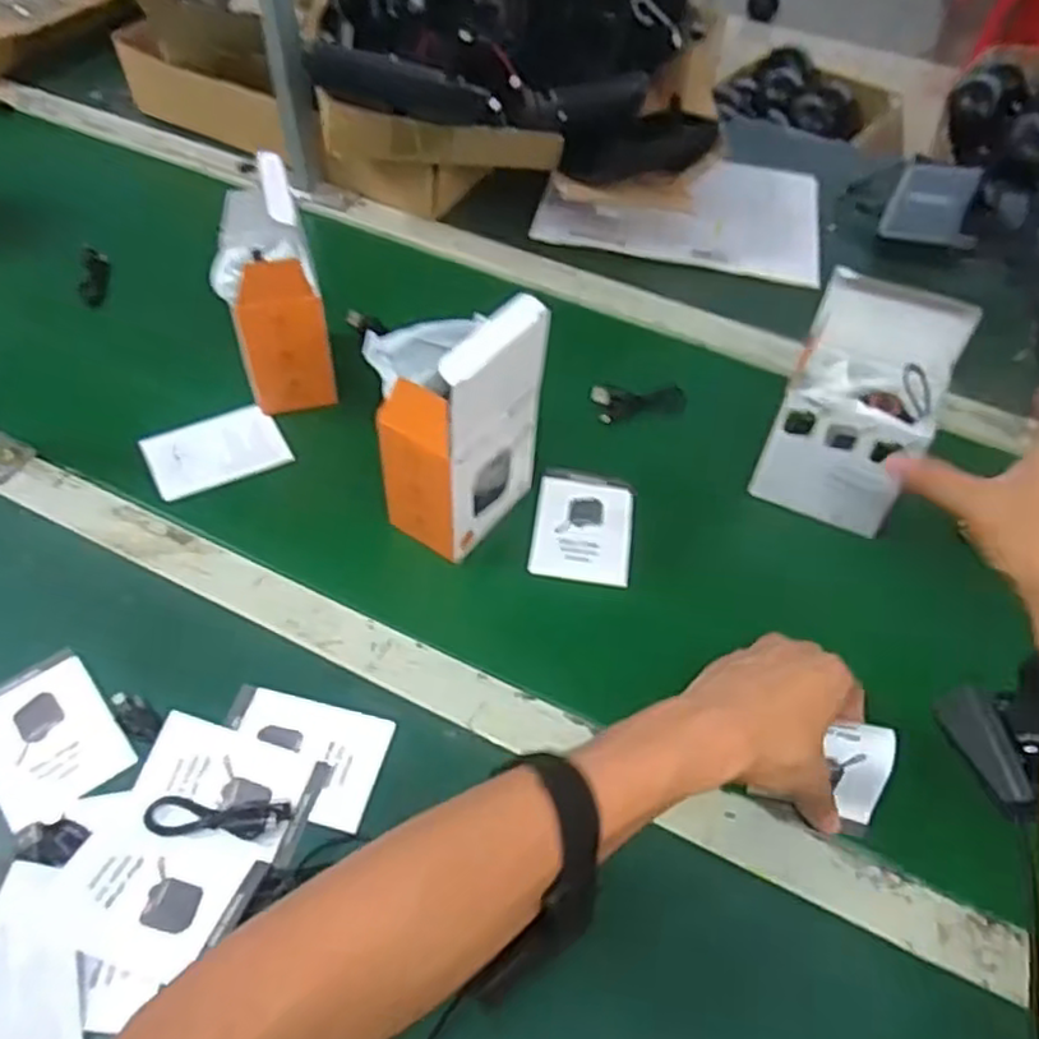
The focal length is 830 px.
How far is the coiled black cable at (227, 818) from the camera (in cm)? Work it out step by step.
Edge pixels: (143, 813), (292, 819)
Physical span ≈ 8.3 cm
Apparent span = √((292 − 143)² + (819 − 813)²) = 149 px
Distance from the camera = focal length × physical span ÷ apparent span = 830 × 8.3 ÷ 149 = 46.2 cm
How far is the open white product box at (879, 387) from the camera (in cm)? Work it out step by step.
Edge pixels: (911, 287), (818, 522)
Physical span ≈ 18.2 cm
Apparent span = √((911 − 818)² + (522 − 287)²) = 253 px
Distance from the camera = focal length × physical span ÷ apparent span = 830 × 18.2 ÷ 253 = 59.7 cm
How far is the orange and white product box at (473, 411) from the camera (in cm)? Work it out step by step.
Edge pixels: (486, 316), (457, 563)
Physical span ≈ 17.1 cm
Apparent span = √((486 − 457)² + (563 − 316)²) = 249 px
Distance from the camera = focal length × physical span ÷ apparent span = 830 × 17.1 ÷ 249 = 57.0 cm
